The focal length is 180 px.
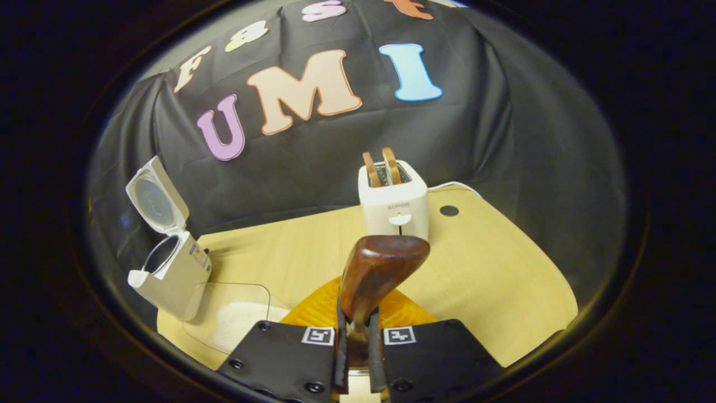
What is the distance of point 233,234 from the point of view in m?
0.57

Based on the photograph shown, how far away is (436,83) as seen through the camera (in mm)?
444

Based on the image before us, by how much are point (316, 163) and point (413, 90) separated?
466 mm

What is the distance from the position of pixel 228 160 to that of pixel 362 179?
0.62 m

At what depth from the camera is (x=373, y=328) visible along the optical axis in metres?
0.07

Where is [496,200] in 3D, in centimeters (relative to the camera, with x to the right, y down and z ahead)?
(59.3, -2.7, 60.2)

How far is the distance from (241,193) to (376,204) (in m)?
0.67

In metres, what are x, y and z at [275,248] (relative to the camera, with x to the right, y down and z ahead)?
(-0.240, 0.143, 0.471)

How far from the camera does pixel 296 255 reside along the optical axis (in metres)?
0.44

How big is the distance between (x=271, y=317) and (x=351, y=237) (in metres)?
0.30

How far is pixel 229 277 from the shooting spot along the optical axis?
37.5 cm

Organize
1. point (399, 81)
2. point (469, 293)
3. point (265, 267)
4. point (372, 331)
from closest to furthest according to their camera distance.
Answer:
point (372, 331) < point (469, 293) < point (265, 267) < point (399, 81)

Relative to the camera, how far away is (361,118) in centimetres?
54.8

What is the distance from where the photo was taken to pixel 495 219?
384mm

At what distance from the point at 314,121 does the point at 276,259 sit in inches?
20.34

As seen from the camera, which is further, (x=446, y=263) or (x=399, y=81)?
(x=399, y=81)

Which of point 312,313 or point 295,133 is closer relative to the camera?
point 312,313

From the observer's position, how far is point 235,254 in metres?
0.47

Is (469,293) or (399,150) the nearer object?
(469,293)

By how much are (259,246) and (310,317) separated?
50.2 cm

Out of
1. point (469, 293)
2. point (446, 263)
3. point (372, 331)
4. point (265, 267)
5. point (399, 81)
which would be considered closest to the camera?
point (372, 331)

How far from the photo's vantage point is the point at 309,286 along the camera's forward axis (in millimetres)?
342

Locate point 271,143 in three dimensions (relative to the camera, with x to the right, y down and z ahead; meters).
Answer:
(-0.326, -0.265, 0.585)
